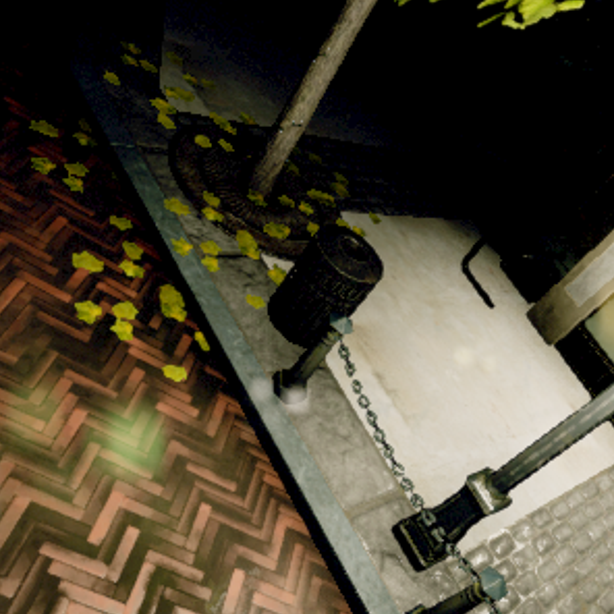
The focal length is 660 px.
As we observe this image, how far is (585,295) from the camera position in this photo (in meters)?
7.51

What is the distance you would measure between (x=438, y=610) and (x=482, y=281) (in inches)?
189

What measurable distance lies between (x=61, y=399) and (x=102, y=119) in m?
2.93

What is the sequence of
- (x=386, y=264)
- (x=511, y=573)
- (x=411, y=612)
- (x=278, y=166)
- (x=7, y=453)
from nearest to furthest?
(x=7, y=453)
(x=411, y=612)
(x=511, y=573)
(x=278, y=166)
(x=386, y=264)

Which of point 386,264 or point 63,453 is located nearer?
point 63,453

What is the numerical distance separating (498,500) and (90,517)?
2516mm

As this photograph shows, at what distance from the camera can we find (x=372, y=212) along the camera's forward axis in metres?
7.74

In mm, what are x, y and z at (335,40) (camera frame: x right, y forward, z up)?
(275, 5783, 2171)

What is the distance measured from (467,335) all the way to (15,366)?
444 cm

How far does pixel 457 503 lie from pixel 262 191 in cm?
372

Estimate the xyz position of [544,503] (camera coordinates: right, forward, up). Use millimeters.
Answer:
(2214, 5784, -1833)

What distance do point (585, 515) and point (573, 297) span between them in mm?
2736

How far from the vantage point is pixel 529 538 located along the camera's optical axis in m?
5.37

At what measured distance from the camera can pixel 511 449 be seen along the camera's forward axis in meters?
6.08

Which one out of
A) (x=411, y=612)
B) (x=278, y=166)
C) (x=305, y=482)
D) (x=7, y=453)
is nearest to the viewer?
(x=7, y=453)

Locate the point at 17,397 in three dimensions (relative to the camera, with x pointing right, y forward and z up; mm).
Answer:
(-1715, 4233, -575)

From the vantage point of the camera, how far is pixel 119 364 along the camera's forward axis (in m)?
4.76

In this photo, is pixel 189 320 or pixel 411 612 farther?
pixel 189 320

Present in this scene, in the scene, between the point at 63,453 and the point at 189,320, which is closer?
the point at 63,453

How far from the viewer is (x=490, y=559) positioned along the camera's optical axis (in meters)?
4.99

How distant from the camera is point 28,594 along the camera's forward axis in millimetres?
3489

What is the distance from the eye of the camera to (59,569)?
364 centimetres

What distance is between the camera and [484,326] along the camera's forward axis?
7.35m
